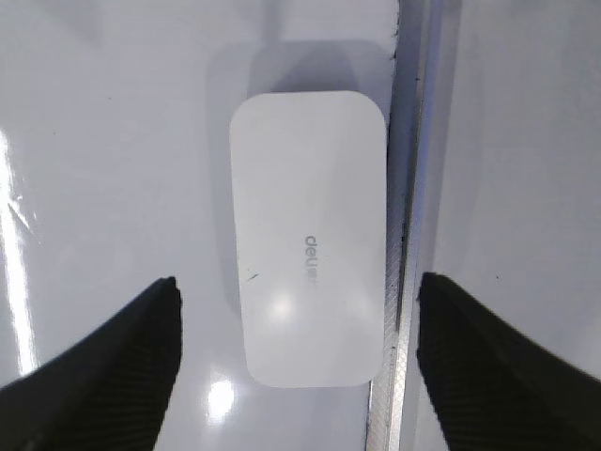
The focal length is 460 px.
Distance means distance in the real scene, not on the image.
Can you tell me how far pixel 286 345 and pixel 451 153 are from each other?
0.373 ft

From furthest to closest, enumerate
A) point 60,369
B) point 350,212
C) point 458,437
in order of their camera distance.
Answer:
point 350,212, point 458,437, point 60,369

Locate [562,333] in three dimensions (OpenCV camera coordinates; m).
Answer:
(0.133, 0.064, 0.238)

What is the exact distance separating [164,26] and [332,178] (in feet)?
0.318

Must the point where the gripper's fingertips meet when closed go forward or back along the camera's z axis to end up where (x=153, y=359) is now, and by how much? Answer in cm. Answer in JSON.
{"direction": "back", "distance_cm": 2.2}

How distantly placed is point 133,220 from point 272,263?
78 millimetres

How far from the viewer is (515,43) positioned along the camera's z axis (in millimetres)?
200

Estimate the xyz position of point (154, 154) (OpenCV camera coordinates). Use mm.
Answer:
(-67, -24, 209)

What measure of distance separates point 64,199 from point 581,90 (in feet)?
0.784

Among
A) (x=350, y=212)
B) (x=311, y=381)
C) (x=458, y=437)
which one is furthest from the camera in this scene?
(x=311, y=381)

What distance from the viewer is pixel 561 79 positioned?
20.4cm

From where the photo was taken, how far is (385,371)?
0.779 feet

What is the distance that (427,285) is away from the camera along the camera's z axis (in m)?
0.112

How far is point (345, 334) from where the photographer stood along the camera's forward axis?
0.639 ft

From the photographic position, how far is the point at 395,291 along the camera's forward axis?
8.84 inches

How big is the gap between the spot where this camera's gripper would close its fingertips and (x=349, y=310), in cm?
7.4

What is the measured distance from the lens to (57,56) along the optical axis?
199 millimetres

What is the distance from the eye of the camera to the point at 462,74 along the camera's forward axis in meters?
0.204

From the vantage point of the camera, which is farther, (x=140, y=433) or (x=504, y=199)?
(x=504, y=199)

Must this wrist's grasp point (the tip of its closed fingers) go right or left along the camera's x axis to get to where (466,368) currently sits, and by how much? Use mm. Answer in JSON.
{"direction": "right", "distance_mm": 34}

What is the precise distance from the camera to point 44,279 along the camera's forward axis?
22.6 centimetres

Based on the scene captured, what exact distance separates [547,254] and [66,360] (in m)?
0.217

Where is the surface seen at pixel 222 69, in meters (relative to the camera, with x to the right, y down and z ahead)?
(-0.035, -0.060, 0.199)

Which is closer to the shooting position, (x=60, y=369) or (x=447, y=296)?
(x=60, y=369)

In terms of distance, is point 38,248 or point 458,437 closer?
point 458,437

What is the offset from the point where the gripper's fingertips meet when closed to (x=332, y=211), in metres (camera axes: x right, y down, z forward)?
(0.013, -0.024, 0.057)

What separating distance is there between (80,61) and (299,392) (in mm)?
190
